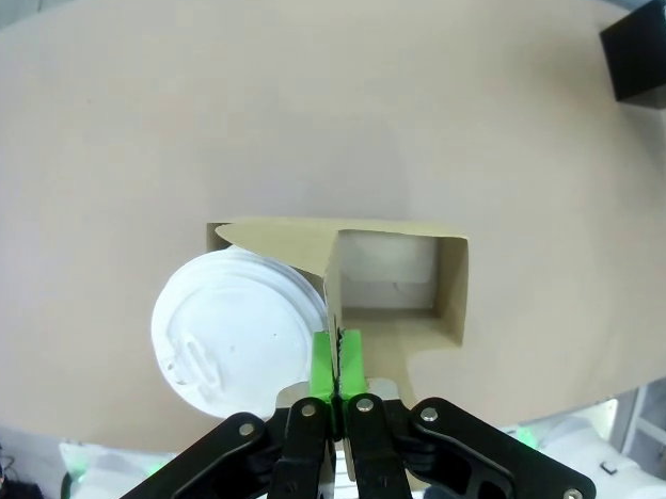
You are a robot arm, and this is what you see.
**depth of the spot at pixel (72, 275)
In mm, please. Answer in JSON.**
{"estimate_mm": 382}

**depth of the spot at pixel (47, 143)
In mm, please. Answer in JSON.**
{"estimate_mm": 371}

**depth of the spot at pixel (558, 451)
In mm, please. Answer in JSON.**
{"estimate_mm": 522}

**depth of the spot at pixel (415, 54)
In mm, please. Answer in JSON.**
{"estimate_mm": 399}

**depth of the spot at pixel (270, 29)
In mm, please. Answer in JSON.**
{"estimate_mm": 386}

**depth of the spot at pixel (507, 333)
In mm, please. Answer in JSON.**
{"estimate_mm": 423}

